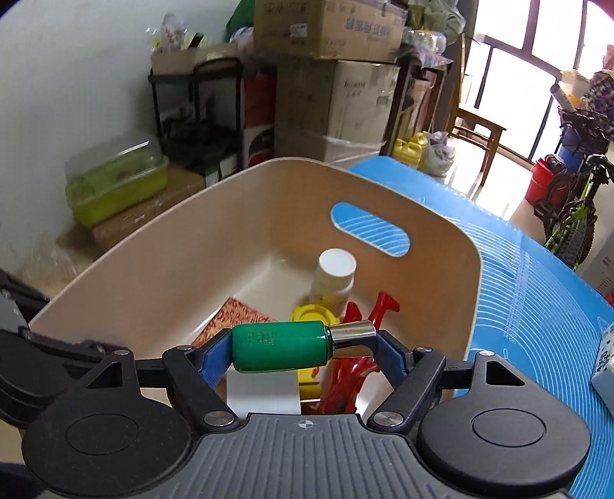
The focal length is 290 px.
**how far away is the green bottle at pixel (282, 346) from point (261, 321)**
Roughly 0.103 meters.

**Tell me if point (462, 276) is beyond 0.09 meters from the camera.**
Yep

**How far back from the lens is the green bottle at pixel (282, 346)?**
Depth: 0.119 meters.

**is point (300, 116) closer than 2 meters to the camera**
Yep

